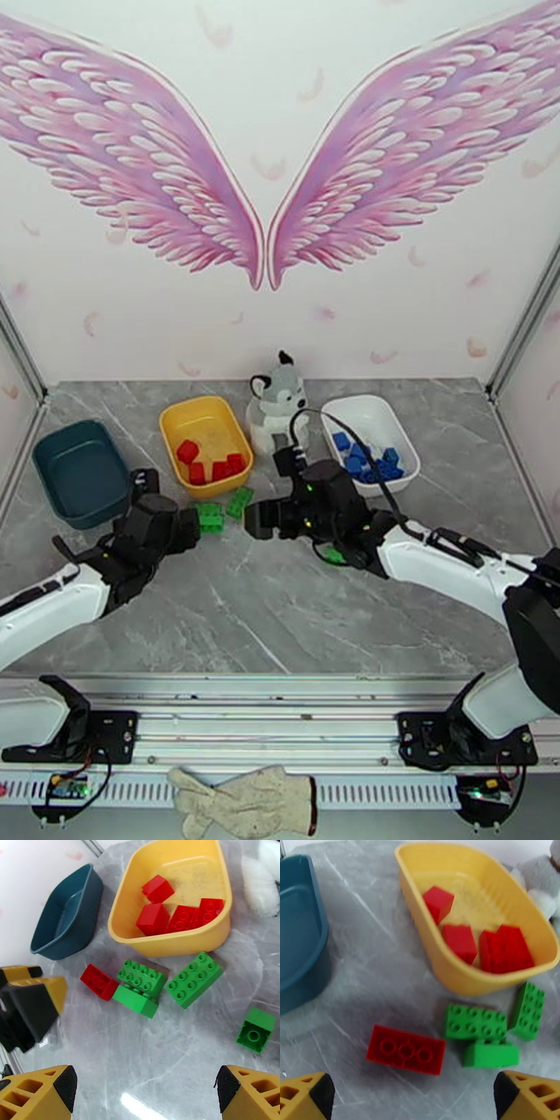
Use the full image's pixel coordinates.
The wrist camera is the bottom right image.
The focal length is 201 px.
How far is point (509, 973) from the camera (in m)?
0.21
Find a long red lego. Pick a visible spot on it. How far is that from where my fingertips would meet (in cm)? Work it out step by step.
Where the fingertips would meet: at (420, 1083), depth ≈ 9.0 cm
Long red lego: at (405, 1049), depth ≈ 16.5 cm
Forward = object depth − fingertip depth = 16.5 − 9.0 = 7.5 cm
Right of the fingertips ≈ -1.1 cm
Down from the fingertips ≈ 0.5 cm
Straight-line distance = √(forward² + right² + down²) = √(7.5² + (-1.1)² + 0.5²) = 7.6 cm
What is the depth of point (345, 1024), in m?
0.18
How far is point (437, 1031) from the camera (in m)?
0.19
